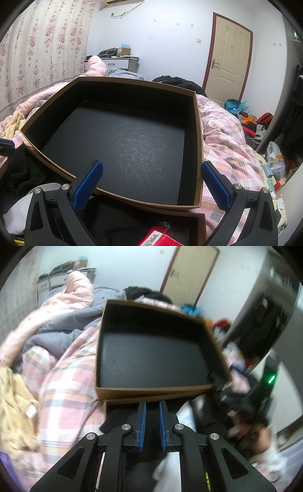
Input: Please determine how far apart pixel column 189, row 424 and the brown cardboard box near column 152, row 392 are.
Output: 0.108 m
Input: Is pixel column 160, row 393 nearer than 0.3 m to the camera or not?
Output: yes
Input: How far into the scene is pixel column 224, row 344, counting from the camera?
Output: 1.212 m
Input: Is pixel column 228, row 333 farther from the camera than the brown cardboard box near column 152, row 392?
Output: yes
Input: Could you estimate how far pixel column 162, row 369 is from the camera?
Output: 0.278 m
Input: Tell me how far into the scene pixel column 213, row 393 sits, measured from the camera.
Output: 0.239 m
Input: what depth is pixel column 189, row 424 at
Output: 0.210 m
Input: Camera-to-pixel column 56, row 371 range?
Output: 0.196 m
